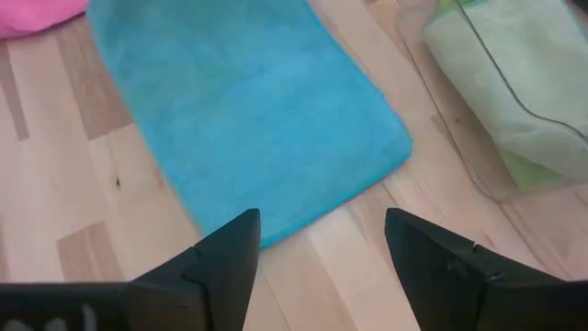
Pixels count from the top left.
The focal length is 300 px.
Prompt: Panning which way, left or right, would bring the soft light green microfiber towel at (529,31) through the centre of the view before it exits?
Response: Right

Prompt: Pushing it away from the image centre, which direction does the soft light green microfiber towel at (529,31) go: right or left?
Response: Right

